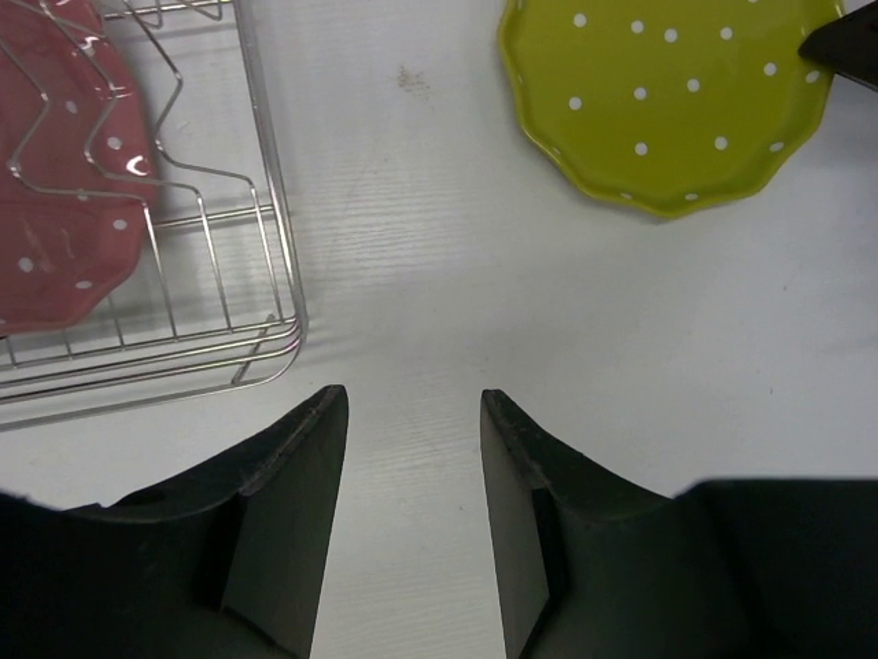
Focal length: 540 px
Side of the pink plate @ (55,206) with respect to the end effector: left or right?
left
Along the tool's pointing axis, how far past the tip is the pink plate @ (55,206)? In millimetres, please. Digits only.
123
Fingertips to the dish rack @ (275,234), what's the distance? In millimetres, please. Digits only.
206
